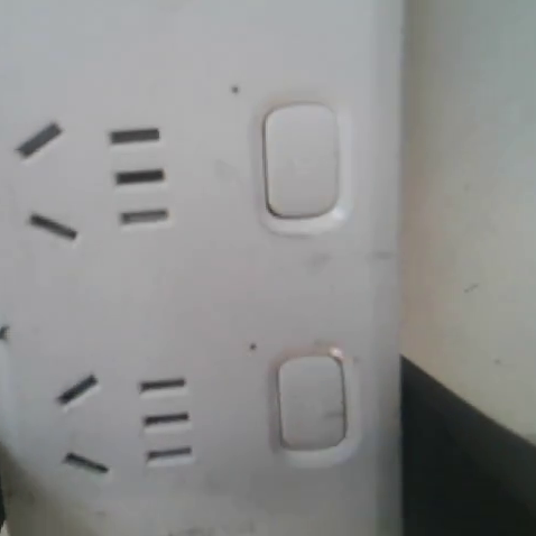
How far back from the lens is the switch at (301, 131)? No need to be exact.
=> around 8 cm
